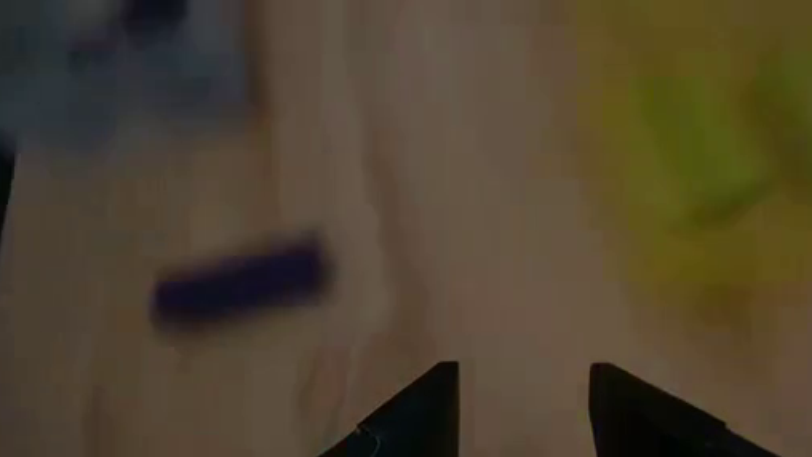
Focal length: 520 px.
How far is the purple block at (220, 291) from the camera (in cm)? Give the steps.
True span ≈ 8.6 cm
Edge pixels: (154, 309), (328, 264)
Span in the image = √((328 - 154)² + (309 - 264)²) = 180 px
Depth = focal length × true span / span in the image = 520 × 8.6 / 180 = 24.8 cm
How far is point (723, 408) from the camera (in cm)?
19.8
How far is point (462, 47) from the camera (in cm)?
30.1
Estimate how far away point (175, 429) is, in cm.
21.9
